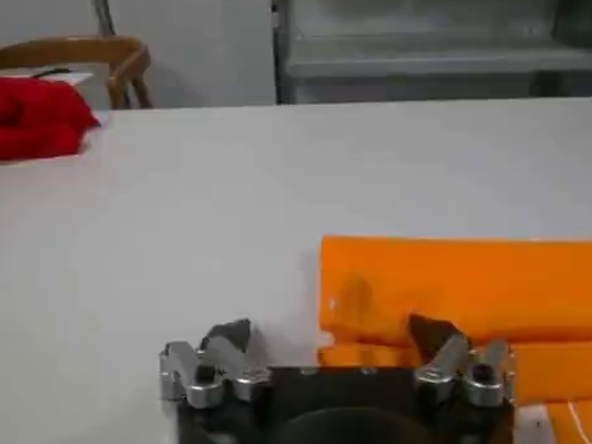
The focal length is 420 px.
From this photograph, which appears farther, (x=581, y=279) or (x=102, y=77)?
(x=102, y=77)

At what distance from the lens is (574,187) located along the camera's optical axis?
362 mm

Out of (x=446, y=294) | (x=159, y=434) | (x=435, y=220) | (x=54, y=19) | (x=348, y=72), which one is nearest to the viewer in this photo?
(x=159, y=434)

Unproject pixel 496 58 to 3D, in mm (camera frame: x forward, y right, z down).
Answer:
(1159, 559, -456)

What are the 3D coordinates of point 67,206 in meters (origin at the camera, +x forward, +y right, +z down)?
(0.364, -0.196, -0.013)

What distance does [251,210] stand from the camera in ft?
1.14

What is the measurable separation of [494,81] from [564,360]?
5.019 feet

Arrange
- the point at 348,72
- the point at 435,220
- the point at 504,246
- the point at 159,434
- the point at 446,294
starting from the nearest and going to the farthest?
the point at 159,434 < the point at 446,294 < the point at 504,246 < the point at 435,220 < the point at 348,72

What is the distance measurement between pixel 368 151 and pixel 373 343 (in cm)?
26.6

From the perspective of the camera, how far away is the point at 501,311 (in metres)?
0.23

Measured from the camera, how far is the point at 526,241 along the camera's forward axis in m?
0.29

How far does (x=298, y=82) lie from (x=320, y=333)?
1.41m

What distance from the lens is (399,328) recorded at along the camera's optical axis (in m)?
0.23

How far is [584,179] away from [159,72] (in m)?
1.69

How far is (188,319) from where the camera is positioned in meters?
0.24

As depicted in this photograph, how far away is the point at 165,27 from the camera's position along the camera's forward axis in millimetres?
1640

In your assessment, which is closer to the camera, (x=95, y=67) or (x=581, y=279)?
(x=581, y=279)

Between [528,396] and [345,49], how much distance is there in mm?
1274

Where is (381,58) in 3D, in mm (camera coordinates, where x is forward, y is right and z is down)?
(1179, 241, -459)

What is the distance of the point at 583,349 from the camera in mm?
207

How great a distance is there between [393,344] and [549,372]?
7.4 centimetres

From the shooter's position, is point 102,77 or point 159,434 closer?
point 159,434

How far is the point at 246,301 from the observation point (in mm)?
254
